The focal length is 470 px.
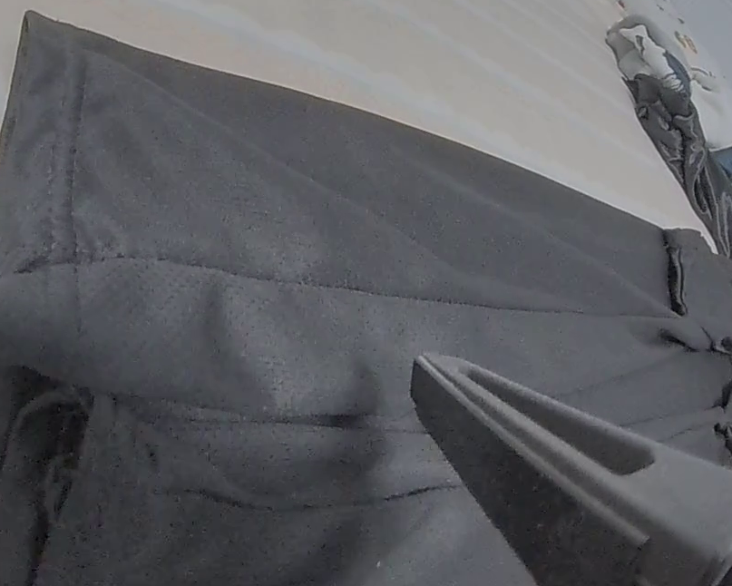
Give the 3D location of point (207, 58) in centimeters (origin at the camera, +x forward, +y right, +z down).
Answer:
(14.5, -5.3, -8.2)

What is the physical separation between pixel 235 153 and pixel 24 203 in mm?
61

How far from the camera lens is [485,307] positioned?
0.182 m

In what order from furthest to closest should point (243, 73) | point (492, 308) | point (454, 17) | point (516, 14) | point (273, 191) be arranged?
point (516, 14), point (454, 17), point (492, 308), point (243, 73), point (273, 191)

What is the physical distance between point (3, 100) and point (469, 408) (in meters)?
0.132

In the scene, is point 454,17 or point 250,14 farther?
point 454,17

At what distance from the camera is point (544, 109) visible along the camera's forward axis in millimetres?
339

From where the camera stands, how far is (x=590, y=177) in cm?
33.9

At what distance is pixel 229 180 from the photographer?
122 millimetres

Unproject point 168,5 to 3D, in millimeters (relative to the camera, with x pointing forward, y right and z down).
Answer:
(142, -69, -105)

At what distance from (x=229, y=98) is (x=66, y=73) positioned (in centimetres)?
5.5

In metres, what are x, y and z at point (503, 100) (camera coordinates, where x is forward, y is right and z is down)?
(0.296, 0.094, -0.116)

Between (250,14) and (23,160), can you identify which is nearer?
(23,160)

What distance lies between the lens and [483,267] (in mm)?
190

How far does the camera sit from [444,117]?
0.770 feet

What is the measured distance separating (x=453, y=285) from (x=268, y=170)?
0.077 metres

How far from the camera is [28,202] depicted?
0.291ft

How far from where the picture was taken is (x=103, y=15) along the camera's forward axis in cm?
12.1

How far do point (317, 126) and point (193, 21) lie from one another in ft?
0.206

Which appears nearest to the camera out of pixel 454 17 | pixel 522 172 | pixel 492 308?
pixel 492 308

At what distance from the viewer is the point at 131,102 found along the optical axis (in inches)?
4.31

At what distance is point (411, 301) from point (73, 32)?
13.8cm

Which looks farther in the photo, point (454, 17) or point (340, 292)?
point (454, 17)
